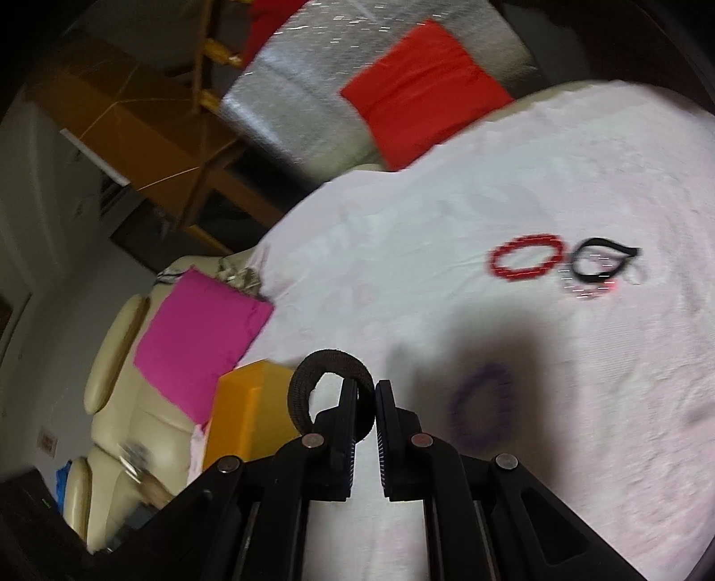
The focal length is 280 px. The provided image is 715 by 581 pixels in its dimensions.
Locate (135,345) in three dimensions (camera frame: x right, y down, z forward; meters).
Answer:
(-0.826, 0.111, 0.749)

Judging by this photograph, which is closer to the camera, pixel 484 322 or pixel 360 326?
pixel 484 322

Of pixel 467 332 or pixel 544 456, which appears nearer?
pixel 544 456

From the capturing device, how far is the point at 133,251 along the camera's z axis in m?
3.232

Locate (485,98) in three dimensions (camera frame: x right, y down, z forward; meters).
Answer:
(0.298, -0.523, 0.461)

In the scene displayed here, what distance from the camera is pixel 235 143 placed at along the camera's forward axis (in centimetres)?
85.6

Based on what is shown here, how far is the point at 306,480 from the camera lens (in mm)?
65

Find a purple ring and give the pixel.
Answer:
(483, 409)

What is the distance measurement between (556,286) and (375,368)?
0.592 ft

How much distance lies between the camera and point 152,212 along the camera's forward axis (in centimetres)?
341.0

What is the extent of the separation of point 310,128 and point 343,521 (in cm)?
107.4

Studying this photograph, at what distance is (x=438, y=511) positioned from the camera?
5.0cm

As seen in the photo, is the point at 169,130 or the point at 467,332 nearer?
the point at 467,332

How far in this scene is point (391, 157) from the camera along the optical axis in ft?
2.129

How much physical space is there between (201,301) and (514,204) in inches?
28.68

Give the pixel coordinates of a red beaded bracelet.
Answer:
(525, 259)

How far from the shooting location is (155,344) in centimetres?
61.4

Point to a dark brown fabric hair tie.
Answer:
(309, 380)

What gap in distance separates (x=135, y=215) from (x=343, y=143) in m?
4.579

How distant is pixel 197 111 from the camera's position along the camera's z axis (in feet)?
2.509
